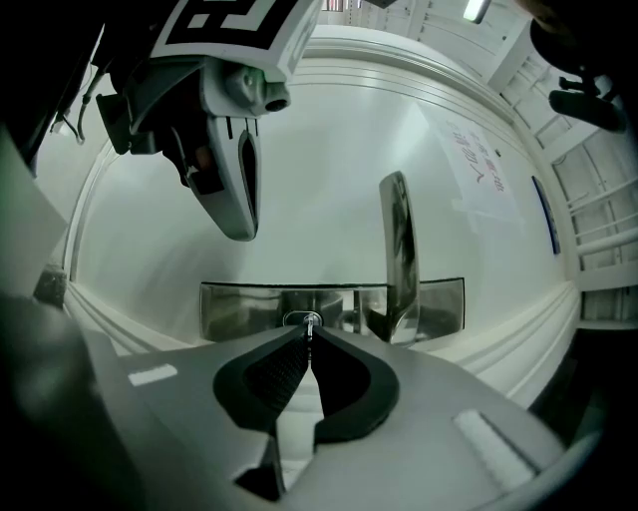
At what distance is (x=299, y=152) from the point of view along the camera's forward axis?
19.0cm

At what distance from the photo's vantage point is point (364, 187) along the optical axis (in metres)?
0.178

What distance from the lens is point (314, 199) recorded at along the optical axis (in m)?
0.177

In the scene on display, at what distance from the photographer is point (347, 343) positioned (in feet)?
0.260

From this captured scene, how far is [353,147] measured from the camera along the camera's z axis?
190 mm

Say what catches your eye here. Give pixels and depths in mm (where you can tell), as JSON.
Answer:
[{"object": "lever", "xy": [399, 239], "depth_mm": 97}, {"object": "key", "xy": [310, 322]}, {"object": "lock plate", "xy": [240, 310], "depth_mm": 146}]

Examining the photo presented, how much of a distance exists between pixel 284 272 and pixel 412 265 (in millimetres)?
122

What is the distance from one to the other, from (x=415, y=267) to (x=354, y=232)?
0.090m

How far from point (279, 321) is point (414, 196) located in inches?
8.84

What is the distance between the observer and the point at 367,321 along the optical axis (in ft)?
0.432

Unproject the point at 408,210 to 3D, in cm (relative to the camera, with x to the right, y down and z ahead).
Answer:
(6.2, -2.8, 9.2)

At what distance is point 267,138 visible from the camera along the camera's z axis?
0.195 meters

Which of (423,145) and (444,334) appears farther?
(423,145)

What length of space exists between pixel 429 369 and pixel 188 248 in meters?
0.262

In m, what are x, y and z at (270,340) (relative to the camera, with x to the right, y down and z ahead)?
(-0.029, 0.054, 0.081)

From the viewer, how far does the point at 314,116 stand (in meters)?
0.201

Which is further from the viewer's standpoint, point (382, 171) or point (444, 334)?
point (382, 171)

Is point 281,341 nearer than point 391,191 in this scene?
Yes
